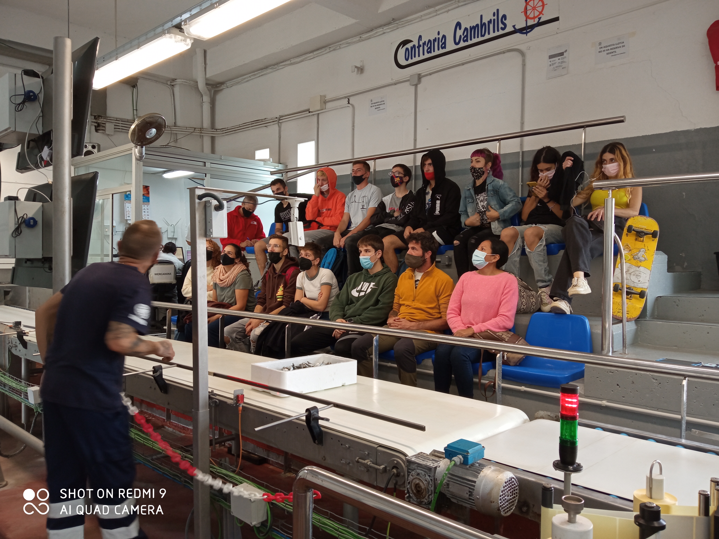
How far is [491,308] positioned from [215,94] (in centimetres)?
765

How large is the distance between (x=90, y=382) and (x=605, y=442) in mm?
1676

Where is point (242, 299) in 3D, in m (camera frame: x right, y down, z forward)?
(-1.12, 0.29, 5.16)

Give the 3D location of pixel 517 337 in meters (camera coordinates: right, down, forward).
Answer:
(0.95, 0.41, 3.27)

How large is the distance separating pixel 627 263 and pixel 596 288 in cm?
39

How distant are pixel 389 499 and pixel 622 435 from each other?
1.09 metres

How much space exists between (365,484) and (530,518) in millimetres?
1024

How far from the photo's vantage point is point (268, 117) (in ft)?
28.0

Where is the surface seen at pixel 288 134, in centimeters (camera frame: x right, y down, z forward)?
(-108, -206, 822)

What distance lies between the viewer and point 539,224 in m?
4.27

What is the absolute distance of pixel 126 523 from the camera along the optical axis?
5.95 ft

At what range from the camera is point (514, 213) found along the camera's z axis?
14.8 feet

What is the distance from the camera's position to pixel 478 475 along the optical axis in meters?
1.32

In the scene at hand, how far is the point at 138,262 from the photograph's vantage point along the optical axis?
1974 millimetres

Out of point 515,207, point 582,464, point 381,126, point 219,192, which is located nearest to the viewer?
point 582,464

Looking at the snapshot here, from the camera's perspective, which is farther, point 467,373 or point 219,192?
point 467,373

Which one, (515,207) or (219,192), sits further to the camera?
(515,207)

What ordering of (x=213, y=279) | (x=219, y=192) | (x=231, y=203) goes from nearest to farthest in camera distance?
(x=219, y=192) < (x=213, y=279) < (x=231, y=203)

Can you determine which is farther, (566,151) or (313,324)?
(566,151)

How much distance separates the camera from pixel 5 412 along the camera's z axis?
160 inches

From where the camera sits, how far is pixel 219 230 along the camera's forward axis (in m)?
1.86

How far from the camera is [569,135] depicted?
5035 mm

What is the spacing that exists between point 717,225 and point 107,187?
22.2 feet
